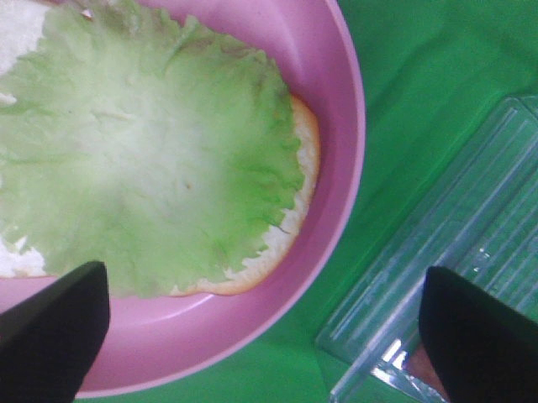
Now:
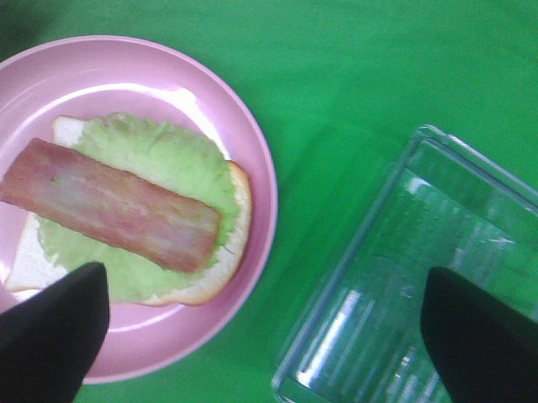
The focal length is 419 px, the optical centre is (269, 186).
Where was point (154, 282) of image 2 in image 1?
[175, 271]
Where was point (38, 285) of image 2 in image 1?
[3, 275]
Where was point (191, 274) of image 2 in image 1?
[228, 262]
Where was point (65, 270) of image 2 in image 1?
[41, 255]
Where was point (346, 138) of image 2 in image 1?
[459, 54]
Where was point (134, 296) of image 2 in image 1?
[147, 288]
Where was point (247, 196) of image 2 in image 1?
[314, 153]
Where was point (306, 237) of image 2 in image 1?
[375, 196]
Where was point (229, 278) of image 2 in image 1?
[278, 262]
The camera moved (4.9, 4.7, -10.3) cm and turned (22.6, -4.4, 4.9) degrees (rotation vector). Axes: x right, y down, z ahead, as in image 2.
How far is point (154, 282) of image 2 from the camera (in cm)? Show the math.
Same point in image 1: (175, 271)
Lens distortion: small
Without the rotation = (175, 271) rotated by (-22.6, 4.4, -4.9) degrees = (211, 475)
Parallax in y = 475 − 282 = 193 px
Pixels from centre = 475 − 186 = 289 px
Depth = (focal length × move down − pixels from centre × move ahead) ÷ parallax = (419 × 4.7 − 289 × (-10.3)) ÷ 193 = (1969.3 − (-2976.7)) ÷ 193 = 4946 ÷ 193 = 25.6 cm
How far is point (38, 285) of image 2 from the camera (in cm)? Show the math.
Same point in image 1: (3, 275)
Lens distortion: small
Without the rotation = (3, 275) rotated by (-22.6, 4.4, -4.9) degrees = (18, 491)
Parallax in y = 491 − 285 = 206 px
Pixels from centre = 491 − 186 = 305 px
Depth = (focal length × move down − pixels from centre × move ahead) ÷ parallax = (419 × 4.7 − 305 × (-10.3)) ÷ 206 = (1969.3 − (-3141.5)) ÷ 206 = 5110.8 ÷ 206 = 24.8 cm
